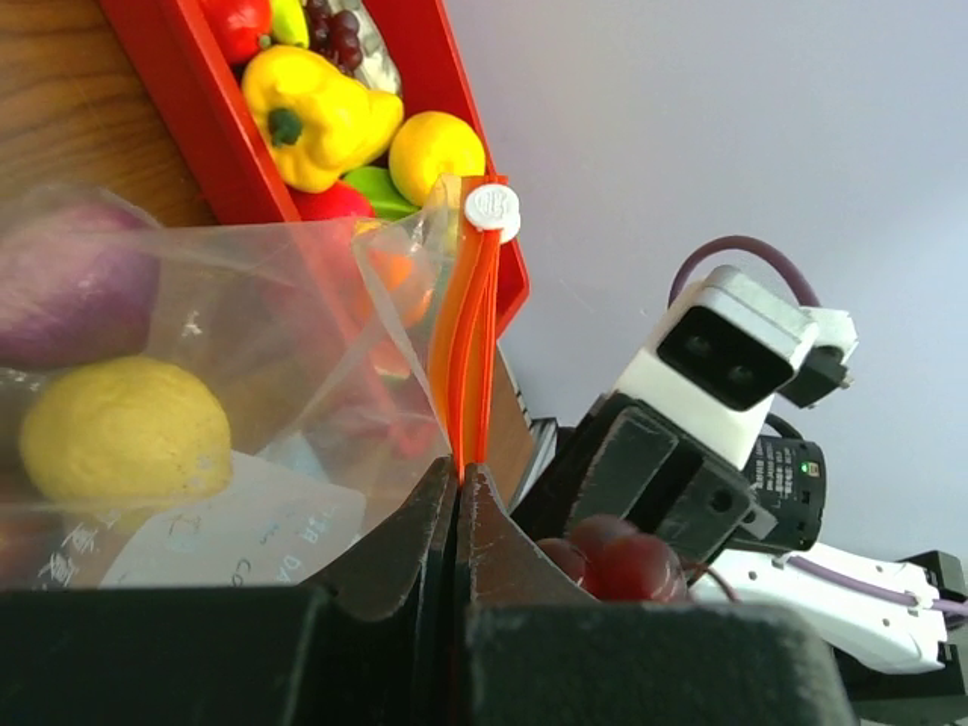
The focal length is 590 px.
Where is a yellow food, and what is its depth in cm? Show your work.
Location: (434, 144)
Endpoints: (392, 174), (473, 131)
Span in pixels = sqrt((473 - 392)^2 + (174 - 131)^2) = 92 px
Real span: about 7.4 cm
Distance from the camera = focal length * real span / span in pixels = 590 * 7.4 / 92 = 47.5 cm
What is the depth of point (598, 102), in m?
0.595
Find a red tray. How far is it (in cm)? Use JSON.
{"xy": [183, 68], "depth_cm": 32.6}
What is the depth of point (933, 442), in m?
0.691
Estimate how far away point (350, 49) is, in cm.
41.8
